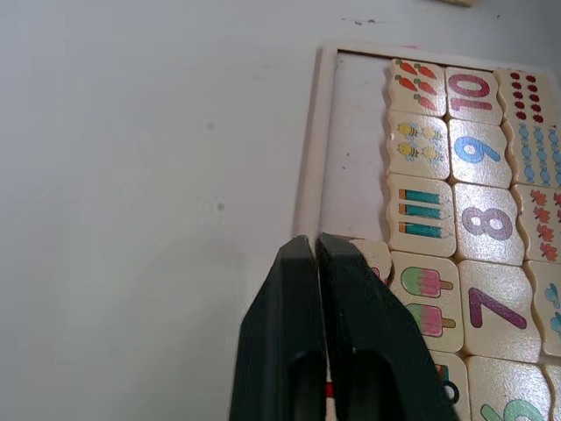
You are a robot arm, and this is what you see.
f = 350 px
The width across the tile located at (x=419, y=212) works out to 1.1 inches.
